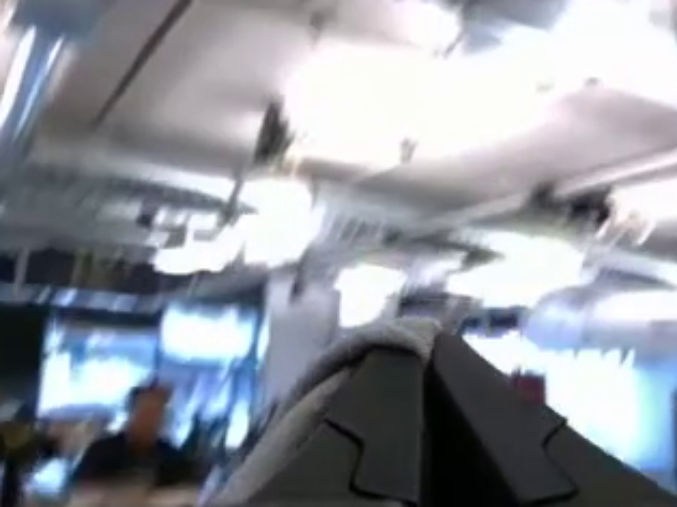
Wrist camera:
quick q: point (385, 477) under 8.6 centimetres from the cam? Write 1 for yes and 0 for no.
1
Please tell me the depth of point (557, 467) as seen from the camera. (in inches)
2.5 inches.
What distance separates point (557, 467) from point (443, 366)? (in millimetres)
28 millimetres.
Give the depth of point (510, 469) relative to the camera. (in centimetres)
6.5 centimetres.
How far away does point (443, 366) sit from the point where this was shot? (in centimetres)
9.1 centimetres.
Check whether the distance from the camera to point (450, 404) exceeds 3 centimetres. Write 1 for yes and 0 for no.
1
